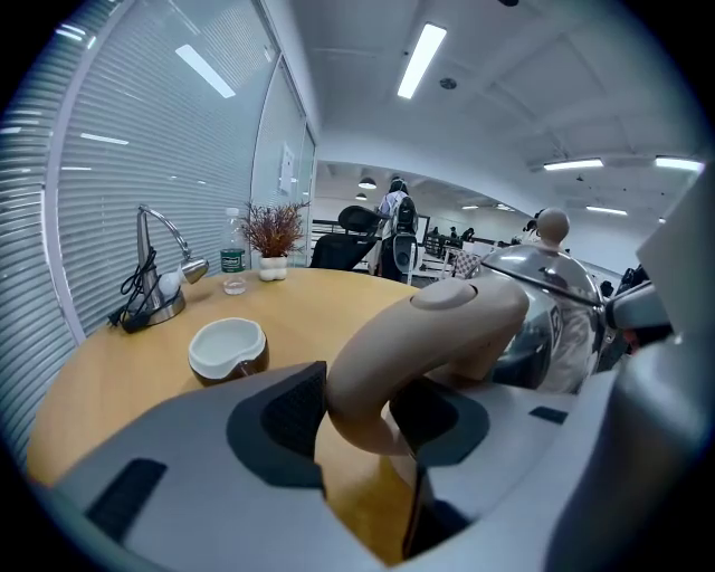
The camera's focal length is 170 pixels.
How far back from the lens is the white notice at (287, 158)? (in centimetres) Tell me briefly. Roughly 142.8 centimeters.
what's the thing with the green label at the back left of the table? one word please bottle
The spot at (439, 139) — depth? (in centimetres) Tell me briefly. It's 252.6 centimeters away.
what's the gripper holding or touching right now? it's gripping the beige handle of a shiny metal kettle.
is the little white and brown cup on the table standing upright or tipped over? it's standing upright.
